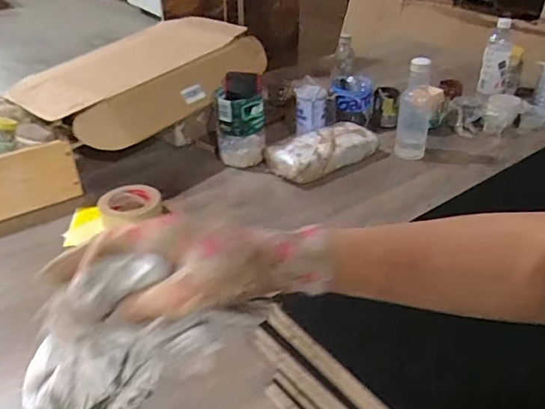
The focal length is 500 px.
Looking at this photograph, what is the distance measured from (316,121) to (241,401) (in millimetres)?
743

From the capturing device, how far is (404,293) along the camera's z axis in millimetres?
363

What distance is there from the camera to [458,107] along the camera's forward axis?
1.322 m

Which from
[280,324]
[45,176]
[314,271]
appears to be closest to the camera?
[314,271]

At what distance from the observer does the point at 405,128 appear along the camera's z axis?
1189mm

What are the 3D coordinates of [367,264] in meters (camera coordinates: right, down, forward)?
(0.066, 0.041, 0.347)

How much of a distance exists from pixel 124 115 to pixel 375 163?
54.7 centimetres

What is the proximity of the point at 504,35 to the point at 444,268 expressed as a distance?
125.6cm

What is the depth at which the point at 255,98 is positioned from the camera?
104.3 cm

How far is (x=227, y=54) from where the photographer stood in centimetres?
118.3

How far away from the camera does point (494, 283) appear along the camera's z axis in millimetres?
349

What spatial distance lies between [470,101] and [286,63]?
703 mm

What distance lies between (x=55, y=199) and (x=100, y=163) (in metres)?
0.203

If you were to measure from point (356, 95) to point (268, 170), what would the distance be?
36.8 cm

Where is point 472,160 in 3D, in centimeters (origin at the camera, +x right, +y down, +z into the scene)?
(47.2, -10.4, 117.4)

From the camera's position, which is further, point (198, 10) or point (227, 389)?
point (198, 10)

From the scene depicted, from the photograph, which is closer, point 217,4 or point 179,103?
point 179,103

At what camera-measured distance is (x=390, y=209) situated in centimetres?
103.1

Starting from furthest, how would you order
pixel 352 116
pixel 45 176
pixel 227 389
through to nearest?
pixel 352 116 > pixel 45 176 > pixel 227 389

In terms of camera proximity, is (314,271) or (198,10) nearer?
(314,271)

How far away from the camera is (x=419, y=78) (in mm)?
1091

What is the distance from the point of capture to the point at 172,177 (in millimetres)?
1260

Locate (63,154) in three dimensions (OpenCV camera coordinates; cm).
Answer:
(-39.7, -9.5, 97.3)
